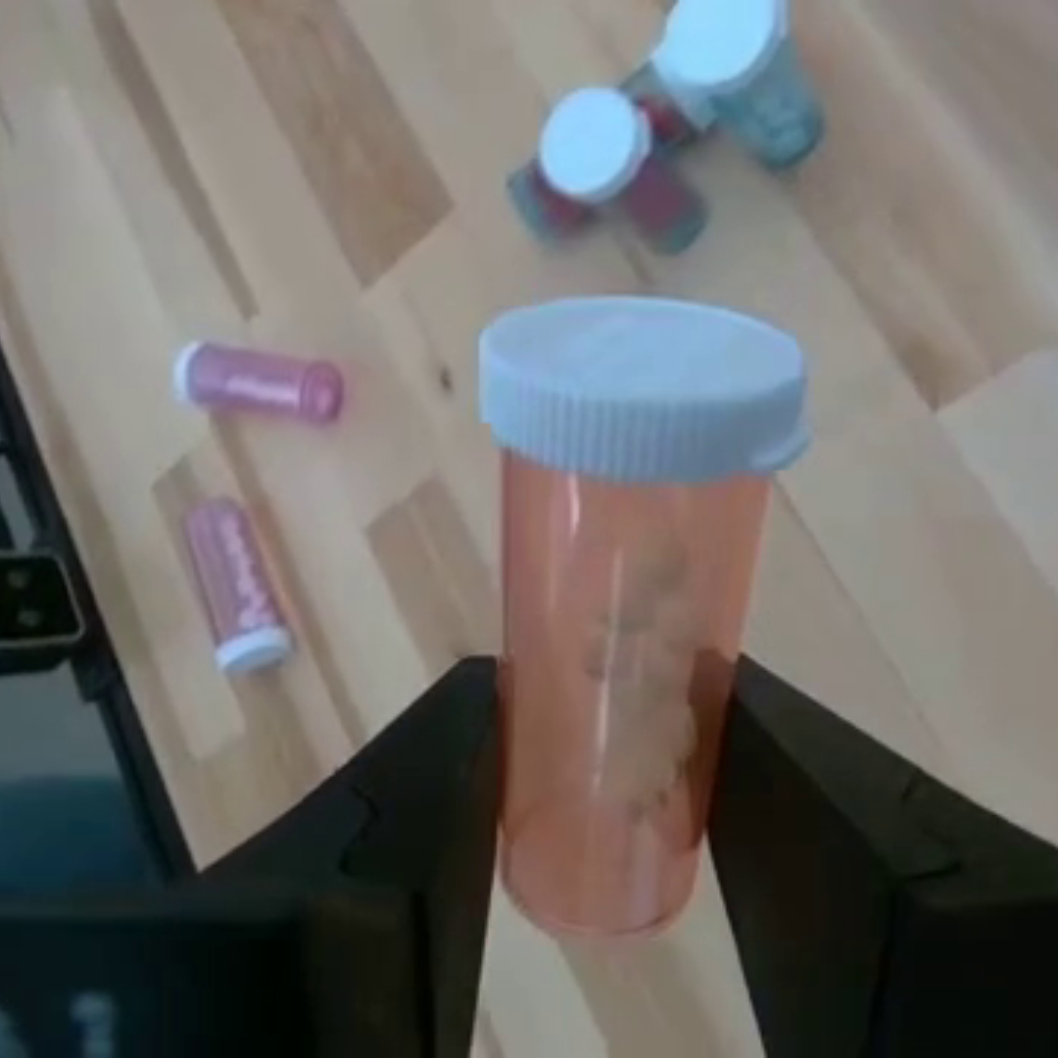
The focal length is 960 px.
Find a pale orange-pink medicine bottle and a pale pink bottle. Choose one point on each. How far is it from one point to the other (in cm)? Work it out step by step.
Pale orange-pink medicine bottle: at (639, 386), depth ≈ 7.1 cm
Pale pink bottle: at (227, 377), depth ≈ 35.2 cm
Offset across the image ≈ 12.0 cm
Depth offset = 35.2 − 7.1 = 28.1 cm
Total distance = √(offset across the image² + depth offset²) = √(12.0² + 28.1²) = 30.6 cm
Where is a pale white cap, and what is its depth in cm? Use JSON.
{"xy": [260, 648], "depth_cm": 34.4}
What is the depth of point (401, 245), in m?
0.338
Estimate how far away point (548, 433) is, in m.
0.073
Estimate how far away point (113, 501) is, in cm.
41.3
